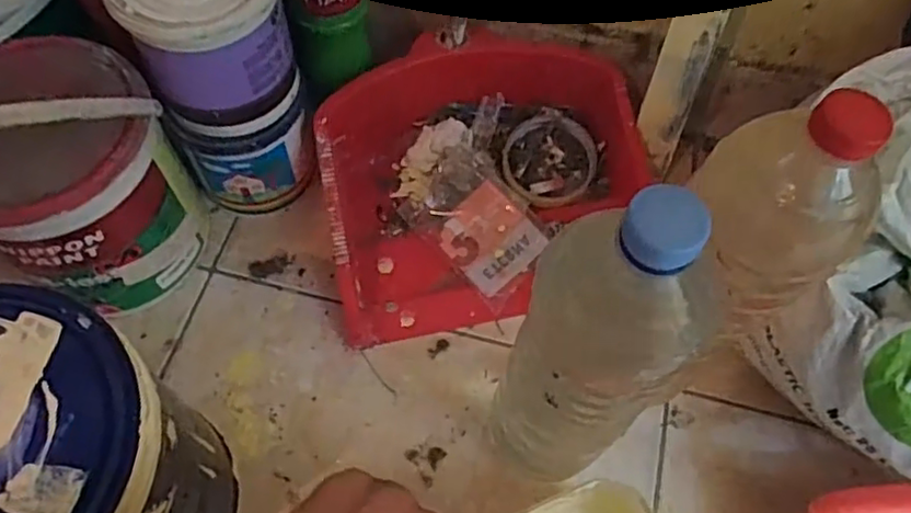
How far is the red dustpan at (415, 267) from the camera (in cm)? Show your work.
Opposite edges: (320, 175), (652, 175)
True size ≈ 28.8 cm
Size in pixels = 652 − 320 = 332 px
Focal length ≈ 690 px
Distance = focal length × true size ÷ size in pixels = 690 × 28.8 ÷ 332 = 59.9 cm
